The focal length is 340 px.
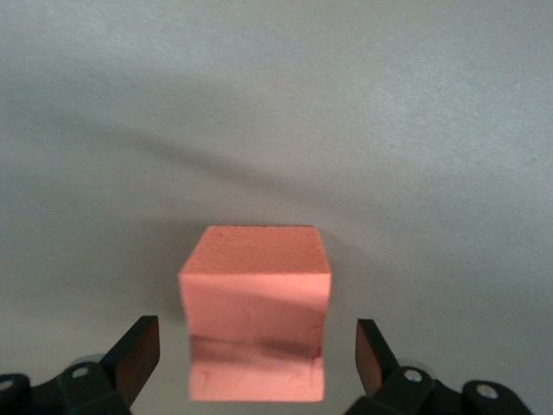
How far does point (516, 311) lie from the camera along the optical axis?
189mm

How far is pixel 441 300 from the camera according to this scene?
0.619ft

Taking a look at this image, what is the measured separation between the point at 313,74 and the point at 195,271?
10.5cm

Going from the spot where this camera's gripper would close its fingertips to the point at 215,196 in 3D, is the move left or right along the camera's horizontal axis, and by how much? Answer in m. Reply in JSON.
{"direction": "left", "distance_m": 0.023}

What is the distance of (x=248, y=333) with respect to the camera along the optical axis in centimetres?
12.5

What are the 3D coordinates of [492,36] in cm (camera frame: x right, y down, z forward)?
(9.7, -7.9, 15.1)

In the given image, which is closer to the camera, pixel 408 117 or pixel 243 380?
pixel 243 380

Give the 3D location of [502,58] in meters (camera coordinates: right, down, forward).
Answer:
(0.103, -0.071, 0.153)

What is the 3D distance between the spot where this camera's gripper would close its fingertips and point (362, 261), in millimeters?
69

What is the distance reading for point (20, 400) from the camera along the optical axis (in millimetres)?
97

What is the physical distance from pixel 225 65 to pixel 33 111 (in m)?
0.100

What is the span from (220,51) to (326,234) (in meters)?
0.105

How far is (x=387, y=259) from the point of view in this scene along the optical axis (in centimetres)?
18.3

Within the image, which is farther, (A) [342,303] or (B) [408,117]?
(A) [342,303]

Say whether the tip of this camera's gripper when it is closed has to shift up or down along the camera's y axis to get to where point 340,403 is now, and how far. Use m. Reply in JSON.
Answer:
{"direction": "down", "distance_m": 0.060}

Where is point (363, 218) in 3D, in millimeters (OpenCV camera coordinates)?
(44, 4, 177)

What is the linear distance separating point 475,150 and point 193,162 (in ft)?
0.464

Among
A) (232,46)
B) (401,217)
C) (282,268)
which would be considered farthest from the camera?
(401,217)

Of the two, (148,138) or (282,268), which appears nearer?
(282,268)

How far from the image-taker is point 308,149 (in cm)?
16.8

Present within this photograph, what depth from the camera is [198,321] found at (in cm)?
12.5

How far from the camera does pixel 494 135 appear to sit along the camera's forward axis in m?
0.163

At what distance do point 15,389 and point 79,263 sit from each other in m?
0.102

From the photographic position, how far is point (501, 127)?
162 mm

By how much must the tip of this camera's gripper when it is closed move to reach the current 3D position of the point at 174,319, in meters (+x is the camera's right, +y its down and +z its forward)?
(-0.052, 0.002, 0.034)

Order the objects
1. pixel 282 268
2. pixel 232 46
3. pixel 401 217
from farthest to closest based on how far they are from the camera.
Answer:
pixel 401 217
pixel 232 46
pixel 282 268

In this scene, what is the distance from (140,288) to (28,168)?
0.087 metres
